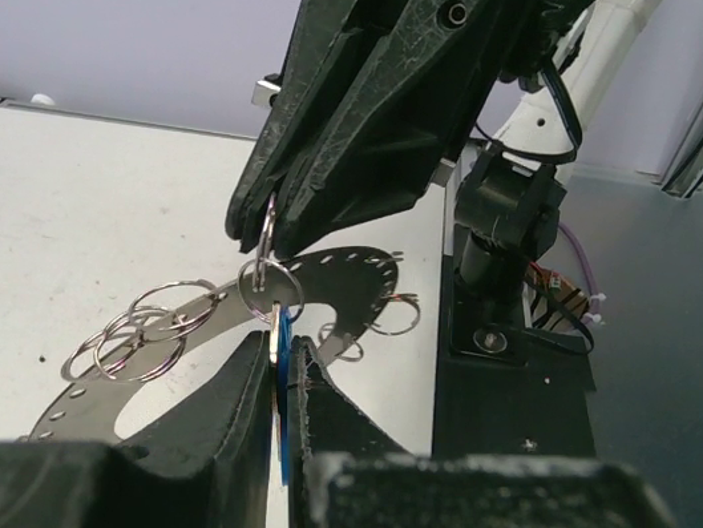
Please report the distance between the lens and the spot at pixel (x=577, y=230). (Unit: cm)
Roughly 70.0 centimetres.
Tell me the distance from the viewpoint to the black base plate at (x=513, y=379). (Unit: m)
Looks like 0.512 metres.
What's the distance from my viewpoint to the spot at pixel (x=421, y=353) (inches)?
20.8 inches, roughly.
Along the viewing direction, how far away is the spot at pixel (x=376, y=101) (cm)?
It's about 15.3 centimetres away.
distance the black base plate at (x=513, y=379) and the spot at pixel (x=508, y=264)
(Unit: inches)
I get 4.2 inches.
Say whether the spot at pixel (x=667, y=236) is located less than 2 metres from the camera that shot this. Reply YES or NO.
YES
